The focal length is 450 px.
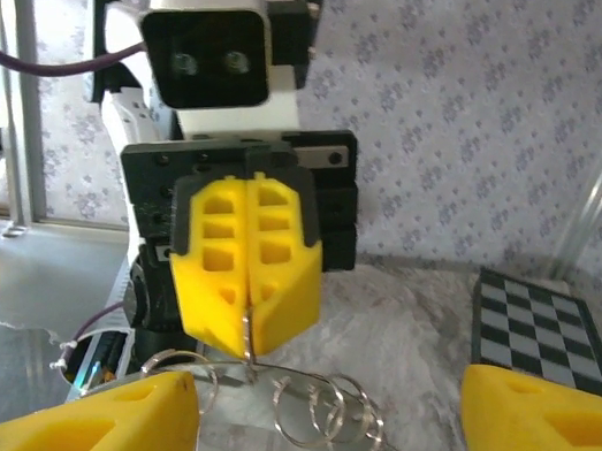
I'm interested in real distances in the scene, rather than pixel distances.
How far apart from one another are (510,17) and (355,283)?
1.643 feet

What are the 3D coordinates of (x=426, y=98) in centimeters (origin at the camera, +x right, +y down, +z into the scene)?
(21.2, -21.5, 74.4)

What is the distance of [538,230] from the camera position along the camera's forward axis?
0.90m

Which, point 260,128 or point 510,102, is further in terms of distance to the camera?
point 510,102

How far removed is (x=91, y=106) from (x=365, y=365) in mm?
547

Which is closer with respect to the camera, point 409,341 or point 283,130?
point 283,130

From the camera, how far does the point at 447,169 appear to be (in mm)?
810

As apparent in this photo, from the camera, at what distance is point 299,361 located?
561 millimetres

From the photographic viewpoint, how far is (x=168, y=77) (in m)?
0.16

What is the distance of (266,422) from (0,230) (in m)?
0.52

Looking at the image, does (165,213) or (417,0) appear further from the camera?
(417,0)

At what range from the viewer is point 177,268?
0.487 feet

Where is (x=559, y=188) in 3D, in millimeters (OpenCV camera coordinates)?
(512, -74, 857)

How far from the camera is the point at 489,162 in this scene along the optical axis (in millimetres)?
814

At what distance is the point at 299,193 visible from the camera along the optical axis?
171 mm

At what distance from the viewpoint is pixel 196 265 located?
0.487 feet

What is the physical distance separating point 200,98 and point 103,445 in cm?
12.9
